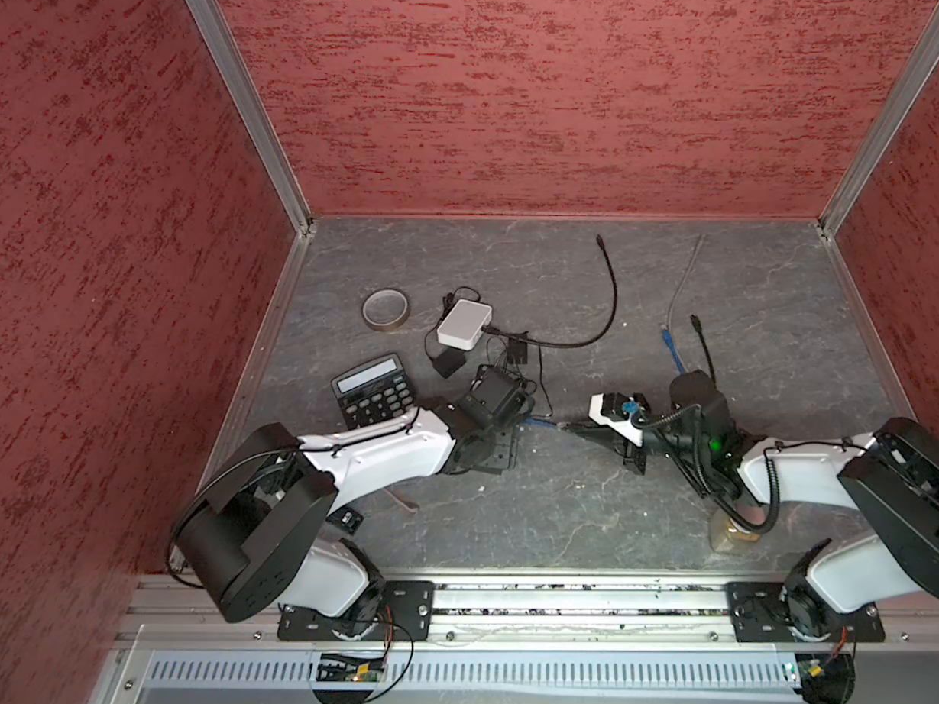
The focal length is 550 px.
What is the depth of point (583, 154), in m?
1.130
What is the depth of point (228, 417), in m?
0.986
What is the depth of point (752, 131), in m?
1.095
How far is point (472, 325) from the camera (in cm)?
102.0
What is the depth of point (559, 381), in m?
0.982
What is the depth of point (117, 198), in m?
0.729
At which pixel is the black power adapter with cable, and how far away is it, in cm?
(448, 363), 99.0 cm
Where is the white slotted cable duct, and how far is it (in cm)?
(410, 673), 71.2 cm
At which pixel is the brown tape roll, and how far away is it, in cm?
(384, 308), 108.4 cm
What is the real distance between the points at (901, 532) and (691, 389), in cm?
27.6
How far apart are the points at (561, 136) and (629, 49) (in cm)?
22.0
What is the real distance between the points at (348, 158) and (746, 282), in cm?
86.4
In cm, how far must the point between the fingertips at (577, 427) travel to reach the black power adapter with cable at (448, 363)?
28.0
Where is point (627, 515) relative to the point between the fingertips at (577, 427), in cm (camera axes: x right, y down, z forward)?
7.7, 13.4, 0.5
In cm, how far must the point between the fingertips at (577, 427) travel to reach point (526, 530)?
16.8
